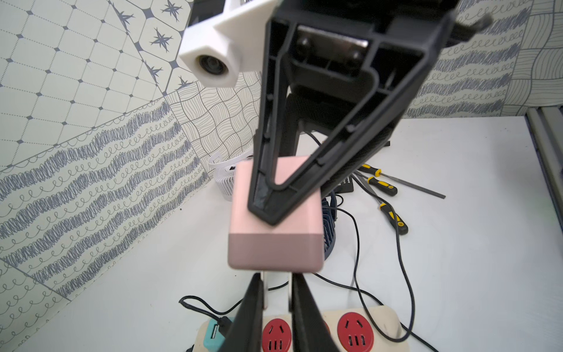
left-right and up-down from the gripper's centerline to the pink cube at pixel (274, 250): 1 mm to the left, 29 mm up
